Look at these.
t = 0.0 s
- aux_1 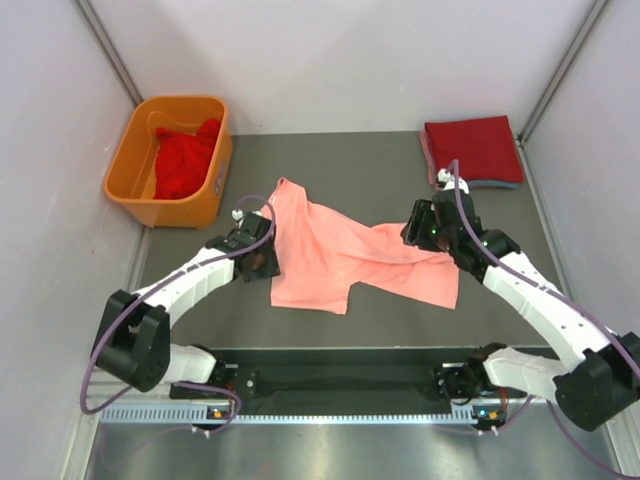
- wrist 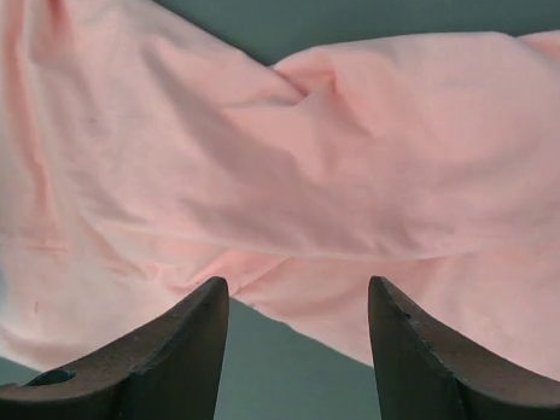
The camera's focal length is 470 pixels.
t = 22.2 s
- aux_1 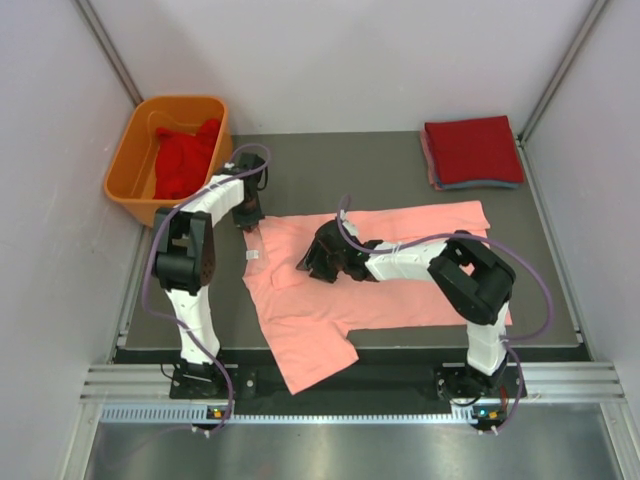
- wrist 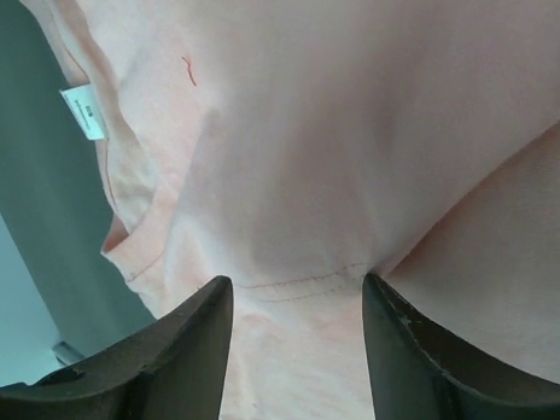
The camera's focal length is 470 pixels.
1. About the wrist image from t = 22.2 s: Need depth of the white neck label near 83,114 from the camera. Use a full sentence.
The distance between the camera and the white neck label near 83,114 comes out to 0.234 m.
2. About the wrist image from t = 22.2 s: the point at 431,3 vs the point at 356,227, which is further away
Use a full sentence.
Of the pair the point at 431,3 and the point at 356,227, the one farther out is the point at 356,227.
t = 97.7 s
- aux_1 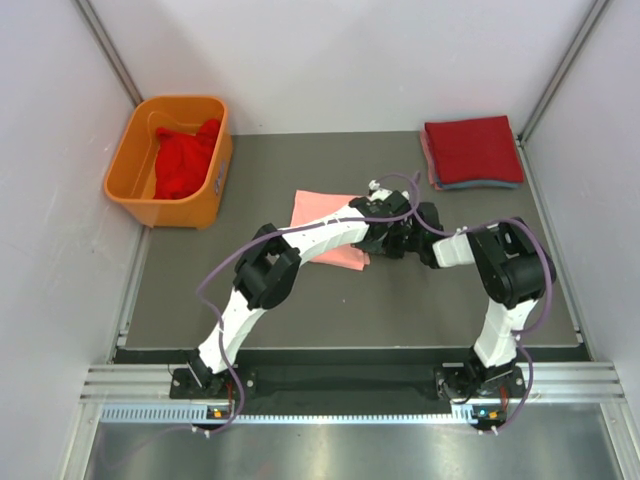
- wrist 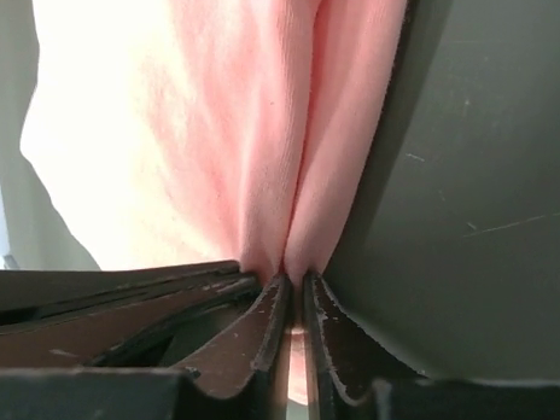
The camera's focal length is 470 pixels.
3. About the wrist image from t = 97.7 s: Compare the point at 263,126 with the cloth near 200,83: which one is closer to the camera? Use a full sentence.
The nearer to the camera, of the point at 263,126 and the cloth near 200,83, is the point at 263,126.
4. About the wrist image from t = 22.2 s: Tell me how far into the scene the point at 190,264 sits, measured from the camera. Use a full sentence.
Measured from the camera, the point at 190,264 is 0.221 m away.
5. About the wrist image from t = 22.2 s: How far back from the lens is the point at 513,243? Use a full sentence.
Looking through the camera, the point at 513,243 is about 0.113 m away.
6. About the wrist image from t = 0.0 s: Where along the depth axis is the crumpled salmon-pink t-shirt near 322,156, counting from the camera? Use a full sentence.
The estimated depth of the crumpled salmon-pink t-shirt near 322,156 from the camera is 0.307 m.
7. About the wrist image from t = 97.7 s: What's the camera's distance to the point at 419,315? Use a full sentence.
The camera is separated from the point at 419,315 by 0.120 m.
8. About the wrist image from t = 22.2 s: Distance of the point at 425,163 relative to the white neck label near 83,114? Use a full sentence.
As the crow flies, the white neck label near 83,114 to the point at 425,163 is 0.177 m.
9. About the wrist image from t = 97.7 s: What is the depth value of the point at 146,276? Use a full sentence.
Looking through the camera, the point at 146,276 is about 0.121 m away.
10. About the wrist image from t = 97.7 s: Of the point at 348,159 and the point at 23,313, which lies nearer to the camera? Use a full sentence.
Of the point at 348,159 and the point at 23,313, nearest the camera position is the point at 23,313.
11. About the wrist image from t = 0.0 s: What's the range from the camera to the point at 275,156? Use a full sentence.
Relative to the camera, the point at 275,156 sits at a depth of 0.316 m.
